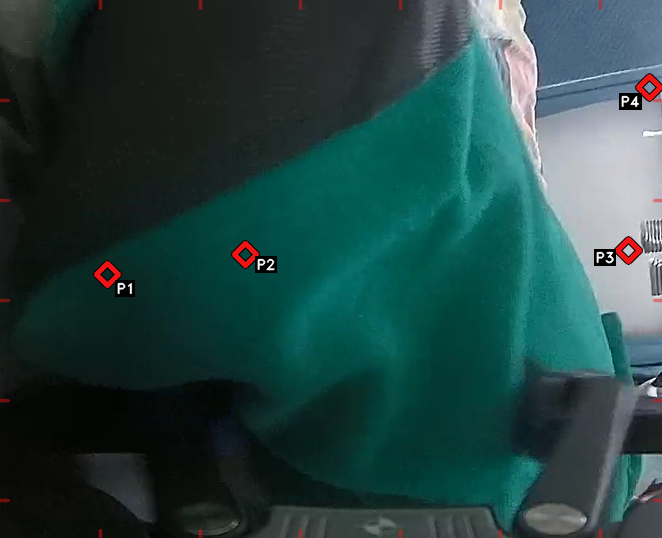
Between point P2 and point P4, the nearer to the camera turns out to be point P2.
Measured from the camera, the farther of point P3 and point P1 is point P3.
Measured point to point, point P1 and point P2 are two centimetres apart.
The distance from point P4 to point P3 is seventy-three centimetres.
